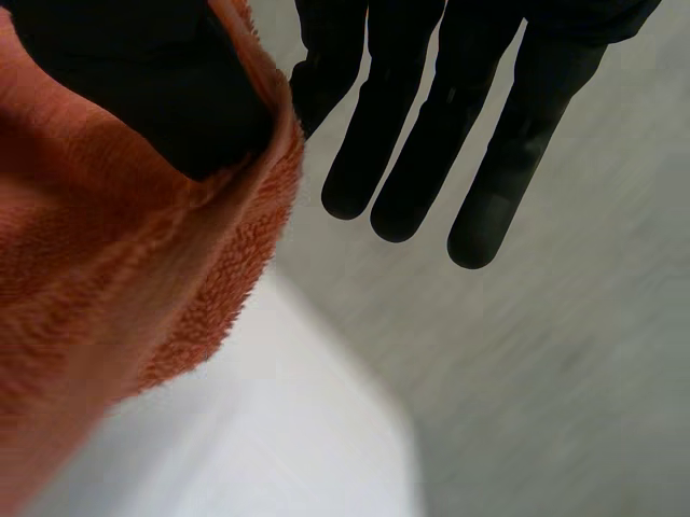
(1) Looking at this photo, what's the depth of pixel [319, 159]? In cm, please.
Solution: Approx. 57.6 centimetres.
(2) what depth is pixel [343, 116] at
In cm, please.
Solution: Approx. 56.1 centimetres.
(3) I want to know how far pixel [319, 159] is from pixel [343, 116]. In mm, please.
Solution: Approx. 64 millimetres.
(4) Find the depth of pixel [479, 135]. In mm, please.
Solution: Approx. 527 millimetres.
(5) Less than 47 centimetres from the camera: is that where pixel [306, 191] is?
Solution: No.
